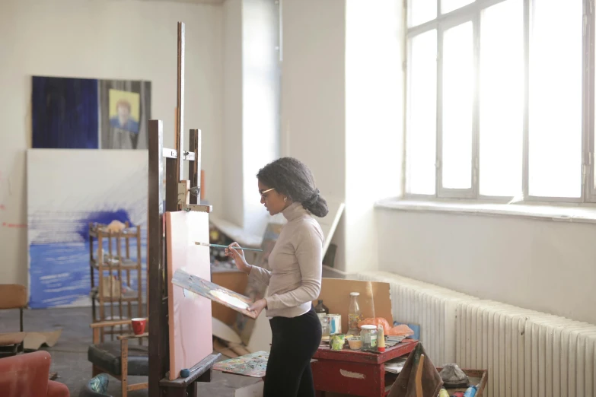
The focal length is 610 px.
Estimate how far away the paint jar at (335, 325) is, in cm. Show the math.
Endpoints: (334, 313), (335, 333)
Actual size ~ 13.3 cm
Size in pixels = sqrt((335 - 334)**2 + (333 - 313)**2) = 20 px
Distance from the camera = focal length * actual size / size in pixels = 610 * 13.3 / 20 = 405.6 cm
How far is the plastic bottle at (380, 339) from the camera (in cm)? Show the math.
Endpoints: (379, 324), (381, 351)
Actual size ~ 16.1 cm
Size in pixels = sqrt((381 - 379)**2 + (351 - 324)**2) = 27 px
Distance from the camera = focal length * actual size / size in pixels = 610 * 16.1 / 27 = 363.7 cm
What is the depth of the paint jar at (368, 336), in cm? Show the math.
Endpoints: (368, 324), (368, 350)
Actual size ~ 15.3 cm
Size in pixels = 350 - 324 = 26 px
Distance from the camera = focal length * actual size / size in pixels = 610 * 15.3 / 26 = 359.0 cm
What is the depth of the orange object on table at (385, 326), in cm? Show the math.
Endpoints: (362, 320), (412, 334)
Actual size ~ 35.2 cm
Size in pixels = sqrt((412 - 362)**2 + (334 - 320)**2) = 52 px
Distance from the camera = focal length * actual size / size in pixels = 610 * 35.2 / 52 = 412.9 cm
